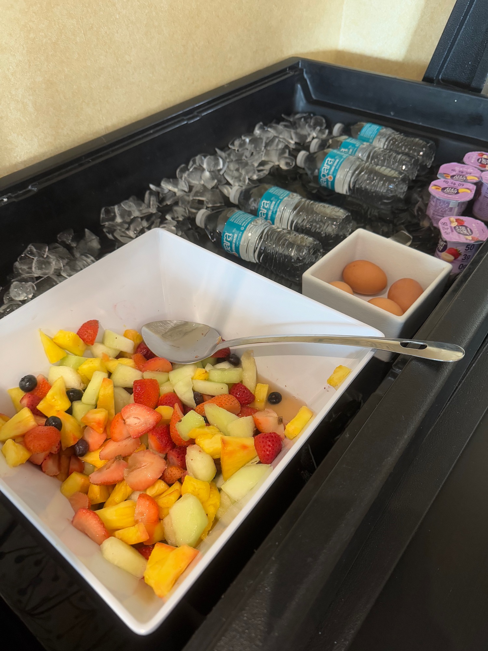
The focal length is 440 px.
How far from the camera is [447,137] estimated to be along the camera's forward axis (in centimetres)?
117

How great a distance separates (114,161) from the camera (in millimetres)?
953

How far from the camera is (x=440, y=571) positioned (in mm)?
552

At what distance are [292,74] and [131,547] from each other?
1313 mm

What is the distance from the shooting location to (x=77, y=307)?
72 centimetres

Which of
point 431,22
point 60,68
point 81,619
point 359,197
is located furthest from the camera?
point 431,22

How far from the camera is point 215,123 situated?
1156mm

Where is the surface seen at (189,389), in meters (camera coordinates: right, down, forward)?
(-0.08, 0.10, 0.69)

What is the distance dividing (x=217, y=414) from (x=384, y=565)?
279 mm

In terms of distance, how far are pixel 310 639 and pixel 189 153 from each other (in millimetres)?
1031

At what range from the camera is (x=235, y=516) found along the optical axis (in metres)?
0.50

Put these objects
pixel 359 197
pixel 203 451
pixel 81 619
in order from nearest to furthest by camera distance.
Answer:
pixel 81 619, pixel 203 451, pixel 359 197

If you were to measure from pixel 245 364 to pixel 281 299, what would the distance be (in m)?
0.12

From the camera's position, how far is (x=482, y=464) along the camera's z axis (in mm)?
638

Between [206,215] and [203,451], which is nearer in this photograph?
[203,451]

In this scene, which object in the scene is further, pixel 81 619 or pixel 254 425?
pixel 254 425

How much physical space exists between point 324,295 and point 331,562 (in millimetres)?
463

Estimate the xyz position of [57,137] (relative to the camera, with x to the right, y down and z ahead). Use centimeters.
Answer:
(-39, -39, 92)

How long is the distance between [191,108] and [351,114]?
1.62ft

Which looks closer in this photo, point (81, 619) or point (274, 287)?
point (81, 619)

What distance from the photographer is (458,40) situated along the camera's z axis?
1163 millimetres

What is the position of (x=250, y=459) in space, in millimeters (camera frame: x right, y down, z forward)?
(8, 175, 579)

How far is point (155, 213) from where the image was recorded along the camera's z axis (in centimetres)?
103
